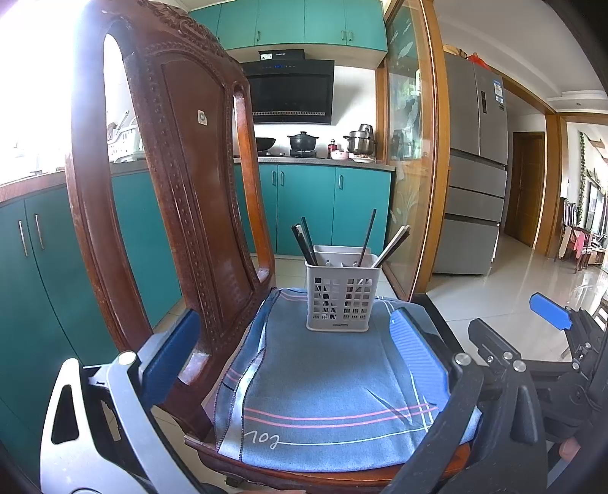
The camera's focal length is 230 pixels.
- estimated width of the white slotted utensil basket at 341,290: 127 millimeters
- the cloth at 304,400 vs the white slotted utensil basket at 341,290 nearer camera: the cloth
